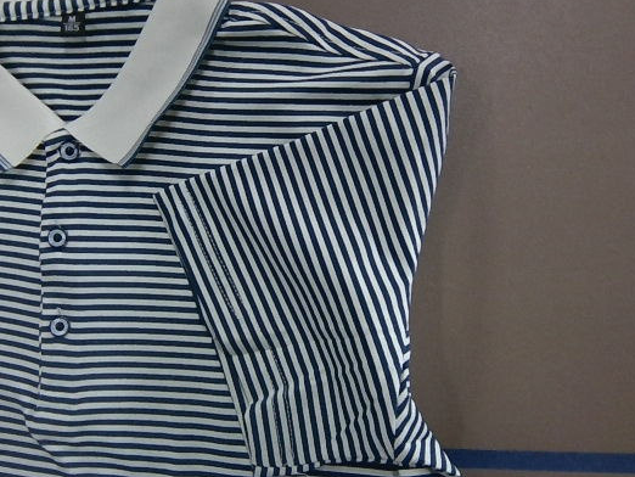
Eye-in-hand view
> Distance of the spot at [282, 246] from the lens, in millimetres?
293 mm
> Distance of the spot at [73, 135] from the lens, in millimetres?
314 mm
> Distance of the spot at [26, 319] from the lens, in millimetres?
309 mm
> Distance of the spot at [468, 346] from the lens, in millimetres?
294 mm
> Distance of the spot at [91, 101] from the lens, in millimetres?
321 mm
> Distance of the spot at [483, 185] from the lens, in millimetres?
300 mm
